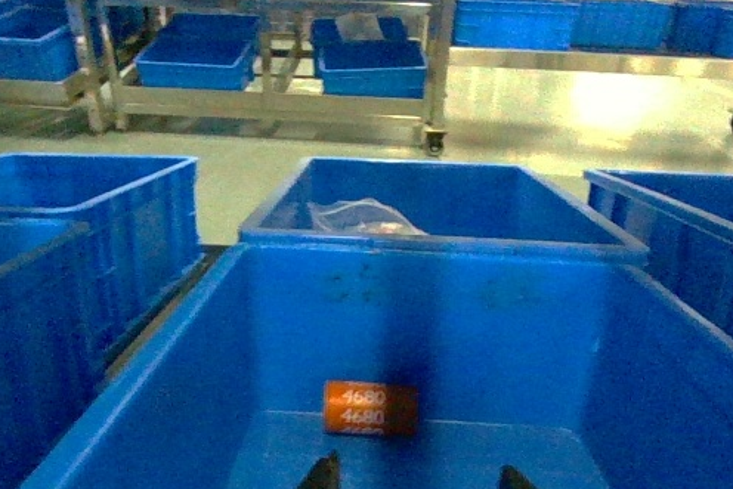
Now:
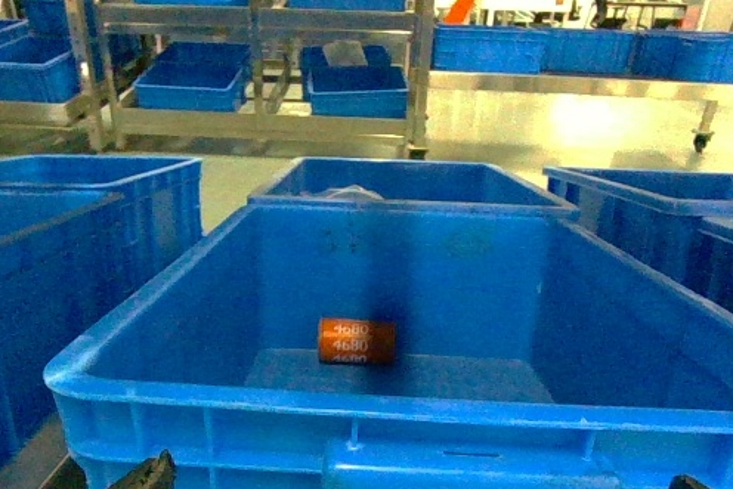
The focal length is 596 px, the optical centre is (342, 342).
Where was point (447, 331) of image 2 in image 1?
[479, 394]
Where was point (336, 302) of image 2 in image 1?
[345, 358]
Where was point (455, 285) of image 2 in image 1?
[492, 342]
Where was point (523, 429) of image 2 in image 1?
out of view
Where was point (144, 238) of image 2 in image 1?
[124, 262]
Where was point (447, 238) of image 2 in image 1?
[483, 286]
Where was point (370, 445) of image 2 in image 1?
out of view
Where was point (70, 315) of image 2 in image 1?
[16, 389]
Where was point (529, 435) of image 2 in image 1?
out of view
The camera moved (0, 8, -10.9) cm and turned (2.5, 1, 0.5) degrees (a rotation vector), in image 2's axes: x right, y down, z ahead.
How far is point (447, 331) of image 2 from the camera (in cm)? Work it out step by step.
In image 1: (479, 394)
Lens distortion: small
Corrected for the turn = (479, 394) rotated by (-2.5, -1, -0.5) degrees = (469, 419)
Disparity in y = 419 - 331 = 88 px
Pixels from centre = 419 - 342 = 77 px
Depth = (focal length · move down - pixels from centre · move ahead) / disparity = (596 · 8 - 77 · (-10.9)) / 88 = (4768 - (-839.3)) / 88 = 5607.3 / 88 = 63.7 cm
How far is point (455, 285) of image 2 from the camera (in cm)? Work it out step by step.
In image 1: (492, 342)
Lens distortion: small
Corrected for the turn = (492, 342) rotated by (-2.5, -1, -0.5) degrees = (481, 367)
Disparity in y = 367 - 285 = 82 px
Pixels from centre = 367 - 342 = 25 px
Depth = (focal length · move down - pixels from centre · move ahead) / disparity = (596 · 8 - 25 · (-10.9)) / 82 = (4768 - (-272.5)) / 82 = 5040.5 / 82 = 61.5 cm
